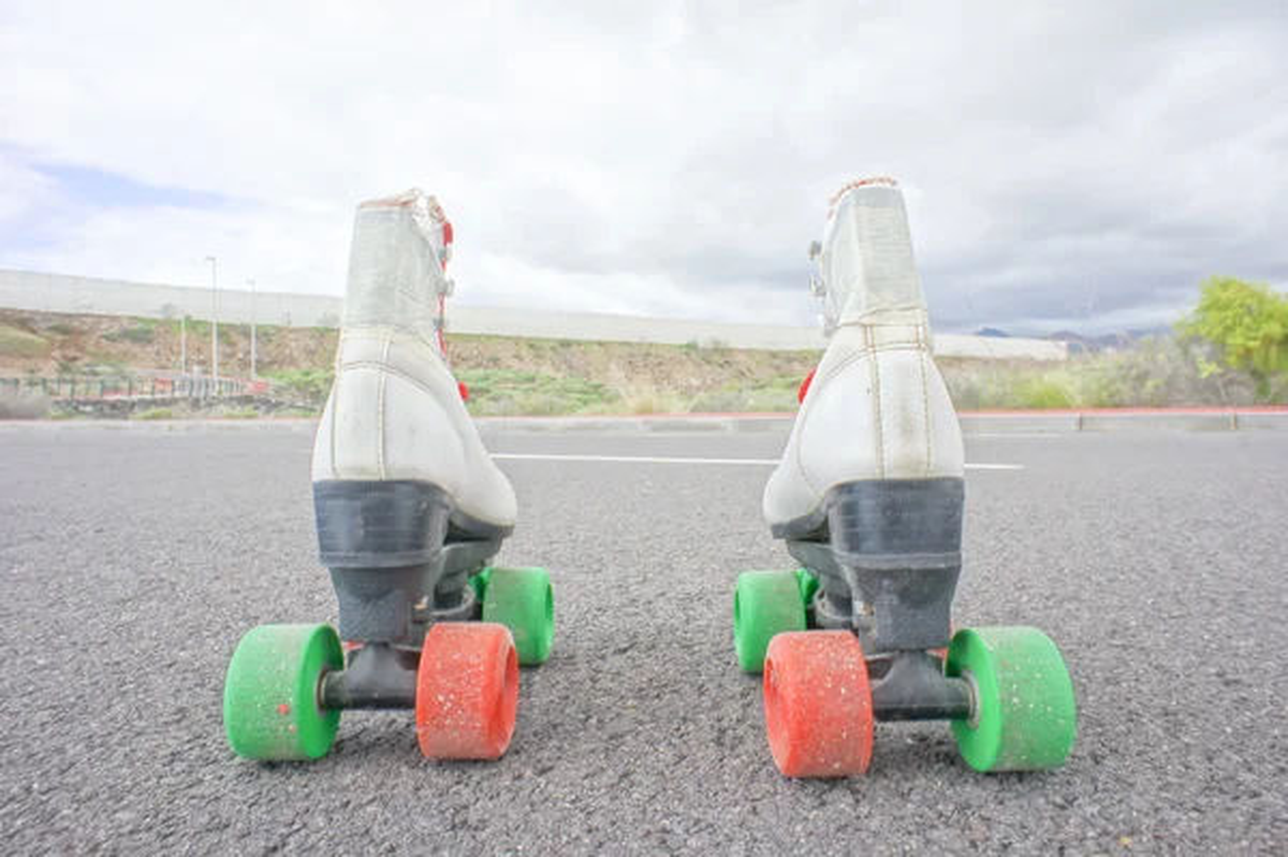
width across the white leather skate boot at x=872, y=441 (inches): 3
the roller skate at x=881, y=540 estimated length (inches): 11
